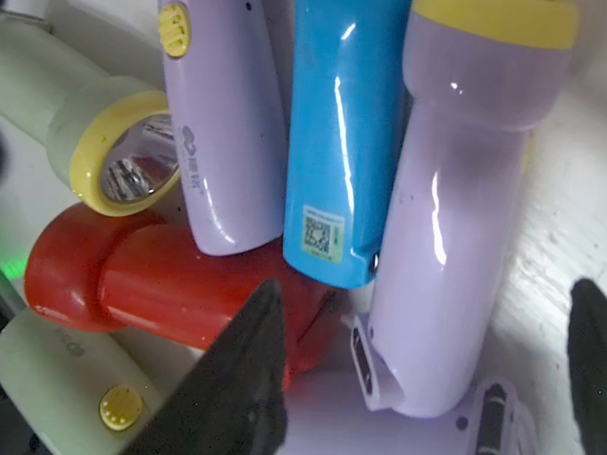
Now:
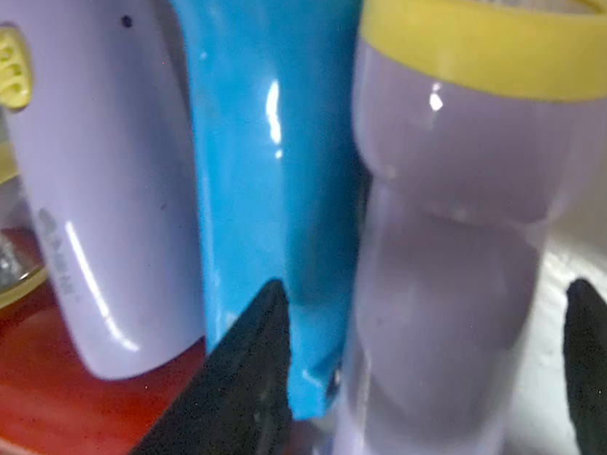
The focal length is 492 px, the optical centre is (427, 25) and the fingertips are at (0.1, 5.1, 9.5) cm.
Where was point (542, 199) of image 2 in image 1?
[524, 112]
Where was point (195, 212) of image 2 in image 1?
[287, 139]
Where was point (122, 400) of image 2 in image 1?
[216, 278]
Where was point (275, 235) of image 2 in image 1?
[345, 148]
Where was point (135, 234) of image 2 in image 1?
[243, 151]
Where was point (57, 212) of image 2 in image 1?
[195, 129]
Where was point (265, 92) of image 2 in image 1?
[350, 46]
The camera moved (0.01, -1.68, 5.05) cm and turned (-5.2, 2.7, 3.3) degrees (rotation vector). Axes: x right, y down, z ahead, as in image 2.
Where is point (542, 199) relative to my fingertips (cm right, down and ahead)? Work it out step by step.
Match in image 1: (524, 112)
Lens distortion: small
With the camera's turn undone = (524, 112) rotated by (5.2, -2.7, -3.3) degrees = (503, 61)
Shift in y = 61 - 199 = -138 px
Pixels from centre = 61 - 25 = 36 px
Depth = (focal length * move down - pixels from centre * move ahead) / shift = (492 * (-1.68) - 36 * 5.05) / (-138) = (-826.56 - 181.8) / (-138) = -1008.36 / (-138) = 7.3 cm
Right of the camera ≈ 1.7 cm
Down from the camera ≈ 2.4 cm
Offset = (right, down, depth) - fingertips = (1.7, 2.4, 7.3) - (0.1, 5.1, 9.5) = (1.6, -2.7, -2.2) cm
Would closing now pinch that exact spot? no
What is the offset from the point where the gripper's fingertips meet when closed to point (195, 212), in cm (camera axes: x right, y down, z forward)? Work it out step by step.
Match in image 1: (287, 139)
Lens distortion: small
With the camera's turn undone = (287, 139) rotated by (5.2, -2.7, -3.3) degrees = (270, 103)
Shift in y = 103 - 212 = -109 px
Pixels from centre = 103 - 25 = 78 px
Depth = (focal length * move down - pixels from centre * move ahead) / shift = (492 * (-1.68) - 78 * 5.05) / (-109) = (-826.56 - 393.9) / (-109) = -1220.46 / (-109) = 11.2 cm
Right of the camera ≈ -5.3 cm
Down from the camera ≈ 4.0 cm
Offset = (right, down, depth) - fingertips = (-5.3, 4.0, 11.2) - (0.1, 5.1, 9.5) = (-5.4, -1.1, 1.7) cm
Would closing now pinch that exact spot? no
